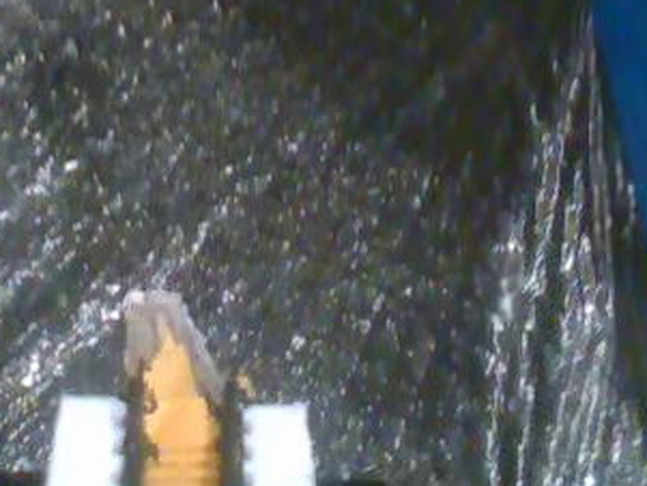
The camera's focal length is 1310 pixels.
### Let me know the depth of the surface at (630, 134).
Its depth is about 16.4 in.

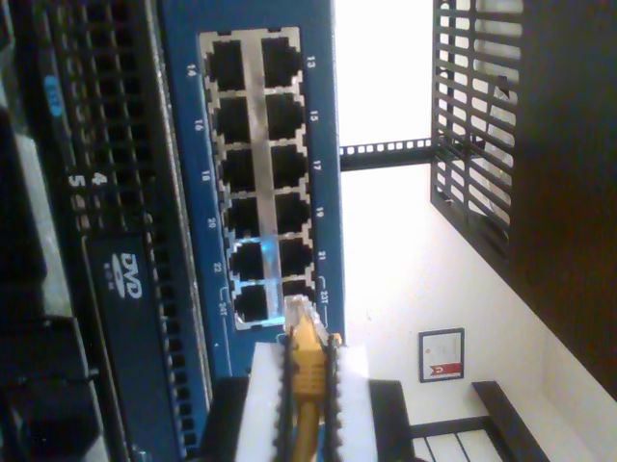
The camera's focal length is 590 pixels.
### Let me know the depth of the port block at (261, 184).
Its depth is about 6.5 in.

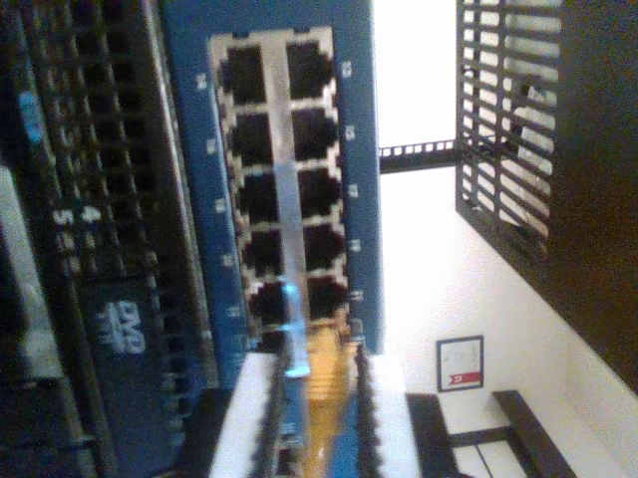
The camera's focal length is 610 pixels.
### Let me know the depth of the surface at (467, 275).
Its depth is about 176.1 in.

